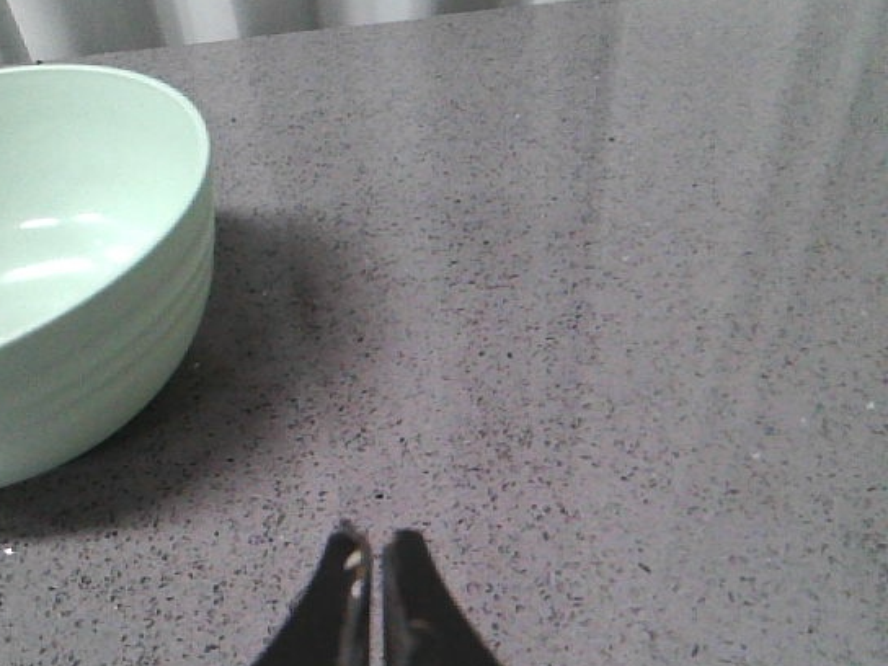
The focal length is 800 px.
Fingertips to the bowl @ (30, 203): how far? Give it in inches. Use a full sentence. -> Distance from the claw tips to the bowl is estimated at 12.1 in.
